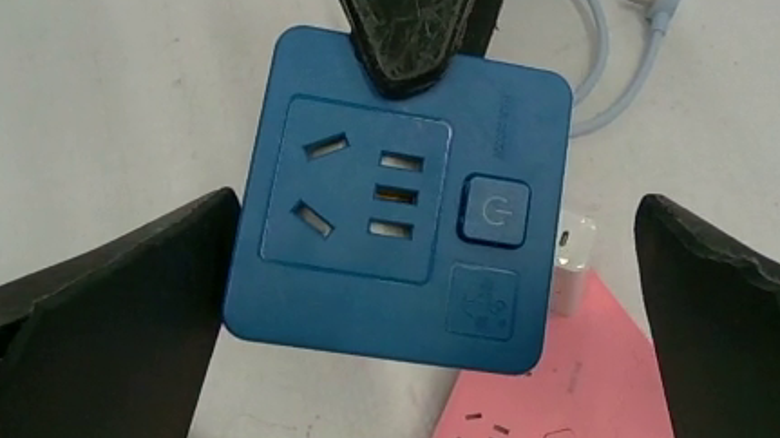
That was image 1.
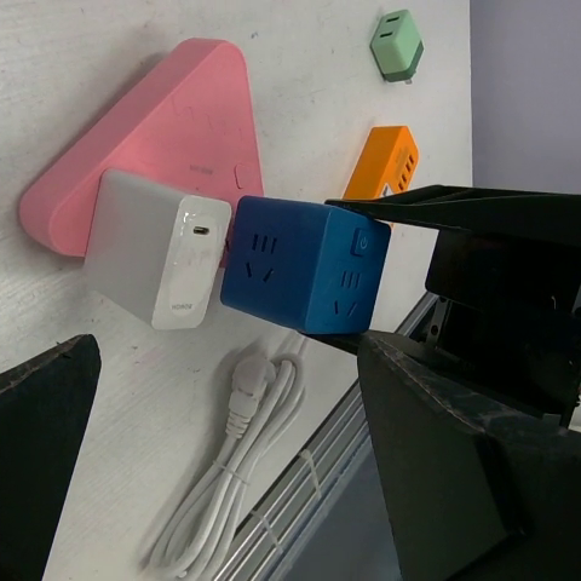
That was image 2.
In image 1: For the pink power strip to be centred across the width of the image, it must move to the left.
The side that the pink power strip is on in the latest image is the left.
